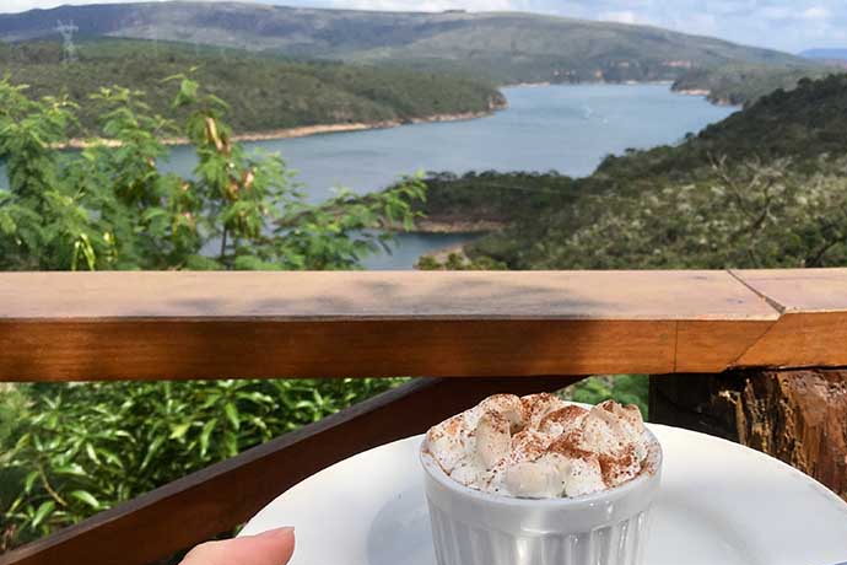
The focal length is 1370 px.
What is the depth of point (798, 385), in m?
0.499
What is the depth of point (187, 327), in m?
0.478
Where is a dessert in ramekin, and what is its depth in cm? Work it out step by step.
Pixel: (539, 501)
Opposite edges: (433, 523), (659, 474)
Span in pixels = √((659 - 433)² + (523 - 474)²) = 231 px
Physical span ≈ 7.0 cm
Distance = focal length × physical span / span in pixels = 1370 × 7.0 / 231 = 41.5 cm
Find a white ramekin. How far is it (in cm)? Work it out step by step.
Pixel: (539, 539)
Opposite edges: (433, 544), (647, 532)
Span in pixels = √((647 - 433)² + (544 - 532)²) = 214 px
Physical span ≈ 6.4 cm
Distance = focal length × physical span / span in pixels = 1370 × 6.4 / 214 = 41.0 cm
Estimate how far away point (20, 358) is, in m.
0.483
